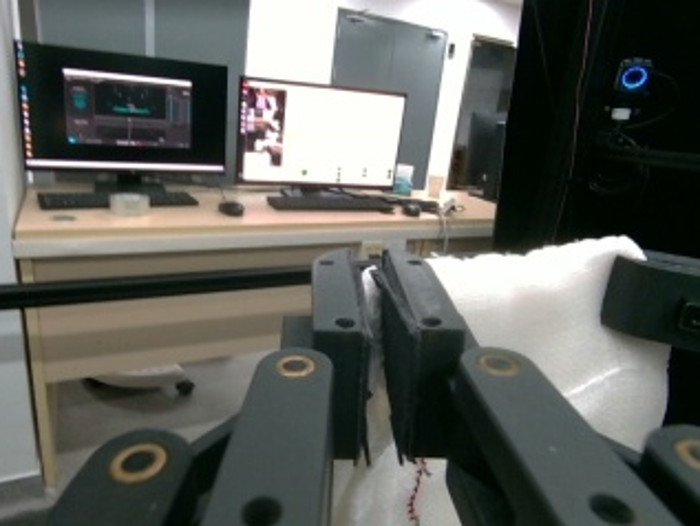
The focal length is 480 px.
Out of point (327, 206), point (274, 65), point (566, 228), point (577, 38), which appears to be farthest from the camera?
point (274, 65)

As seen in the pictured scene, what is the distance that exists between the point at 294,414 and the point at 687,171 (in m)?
1.50

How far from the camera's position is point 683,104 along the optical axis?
4.211ft

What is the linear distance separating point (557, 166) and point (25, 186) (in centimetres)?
151.0

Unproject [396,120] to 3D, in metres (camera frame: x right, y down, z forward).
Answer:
(0.168, -0.529, 1.791)

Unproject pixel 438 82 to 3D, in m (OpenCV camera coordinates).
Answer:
(0.969, -2.001, 5.388)

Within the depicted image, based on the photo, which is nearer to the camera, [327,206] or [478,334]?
[478,334]

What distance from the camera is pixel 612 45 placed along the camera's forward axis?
1.31 metres

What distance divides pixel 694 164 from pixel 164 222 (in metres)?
1.34

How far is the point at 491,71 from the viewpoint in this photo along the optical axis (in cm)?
574.1

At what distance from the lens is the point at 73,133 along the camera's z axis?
1350 millimetres

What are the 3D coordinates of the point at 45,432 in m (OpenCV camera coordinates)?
(-0.793, 0.440, 1.179)

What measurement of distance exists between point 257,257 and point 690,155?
113.0 cm

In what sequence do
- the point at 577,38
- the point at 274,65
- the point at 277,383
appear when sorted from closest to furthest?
the point at 277,383
the point at 577,38
the point at 274,65

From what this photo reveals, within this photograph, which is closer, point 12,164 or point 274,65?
point 12,164

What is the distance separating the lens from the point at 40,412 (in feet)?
3.80

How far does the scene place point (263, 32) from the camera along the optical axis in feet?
13.79

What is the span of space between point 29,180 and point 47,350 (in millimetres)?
576

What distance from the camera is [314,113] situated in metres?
1.66

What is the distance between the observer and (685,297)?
14.3 centimetres

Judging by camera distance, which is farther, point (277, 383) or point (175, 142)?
point (175, 142)

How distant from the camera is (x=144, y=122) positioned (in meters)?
1.44

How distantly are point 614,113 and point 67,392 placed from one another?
1.97 m
